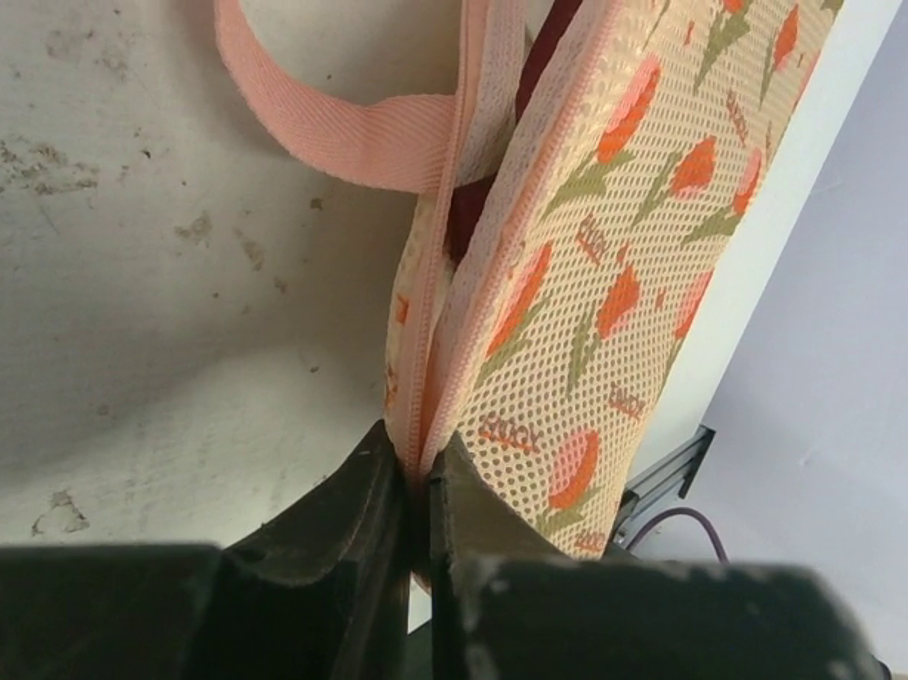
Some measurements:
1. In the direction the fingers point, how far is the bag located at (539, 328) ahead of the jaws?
3.0 cm.
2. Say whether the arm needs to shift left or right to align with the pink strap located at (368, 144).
Left.
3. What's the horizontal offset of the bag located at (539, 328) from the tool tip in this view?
Right: 3.0 cm.
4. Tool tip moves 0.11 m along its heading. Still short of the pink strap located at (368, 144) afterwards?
No.
